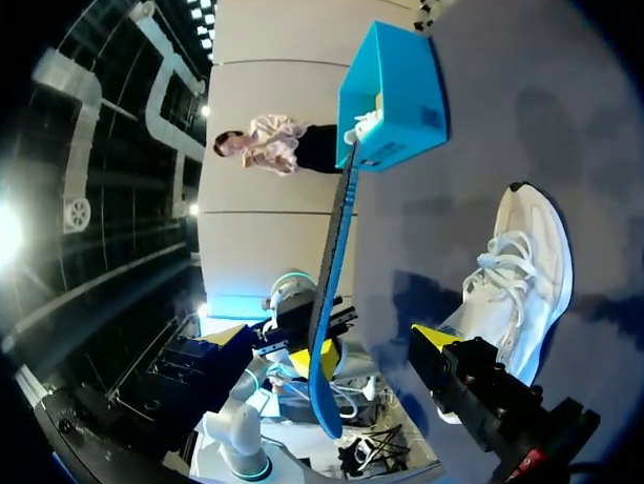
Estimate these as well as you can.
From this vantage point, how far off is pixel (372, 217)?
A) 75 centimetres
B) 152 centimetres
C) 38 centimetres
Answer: A)
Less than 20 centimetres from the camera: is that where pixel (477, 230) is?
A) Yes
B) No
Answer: B)
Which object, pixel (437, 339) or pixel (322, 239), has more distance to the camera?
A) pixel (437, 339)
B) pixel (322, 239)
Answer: B)
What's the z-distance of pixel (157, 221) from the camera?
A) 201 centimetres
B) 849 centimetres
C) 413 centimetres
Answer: C)
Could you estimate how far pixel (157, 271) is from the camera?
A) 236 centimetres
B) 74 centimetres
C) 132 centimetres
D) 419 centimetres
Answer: D)
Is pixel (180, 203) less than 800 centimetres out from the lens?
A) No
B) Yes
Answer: B)
